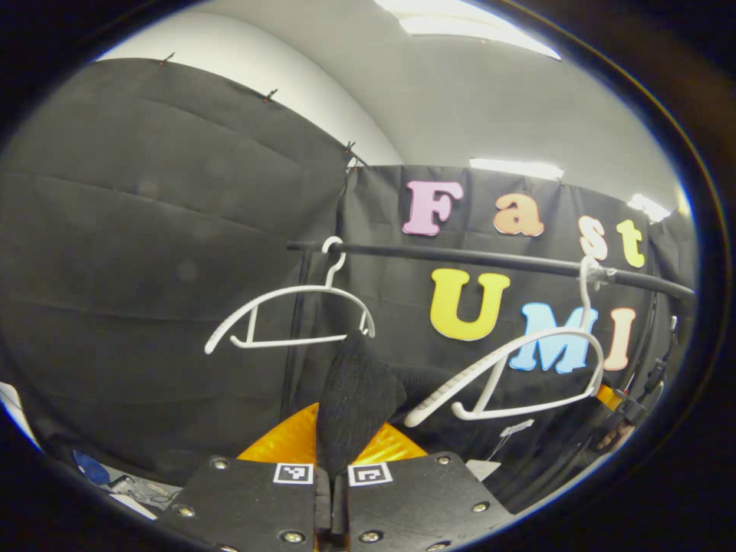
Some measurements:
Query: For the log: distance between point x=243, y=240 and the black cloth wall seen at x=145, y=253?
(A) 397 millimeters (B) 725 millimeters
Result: A
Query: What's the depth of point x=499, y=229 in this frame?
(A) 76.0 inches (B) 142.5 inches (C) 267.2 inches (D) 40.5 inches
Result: D
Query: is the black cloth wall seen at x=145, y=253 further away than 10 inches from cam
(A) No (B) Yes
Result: B
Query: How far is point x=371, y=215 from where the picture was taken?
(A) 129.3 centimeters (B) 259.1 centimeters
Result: A
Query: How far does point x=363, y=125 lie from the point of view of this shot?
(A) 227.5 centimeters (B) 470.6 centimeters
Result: A
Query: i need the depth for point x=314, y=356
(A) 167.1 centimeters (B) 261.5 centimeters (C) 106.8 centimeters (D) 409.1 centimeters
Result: C
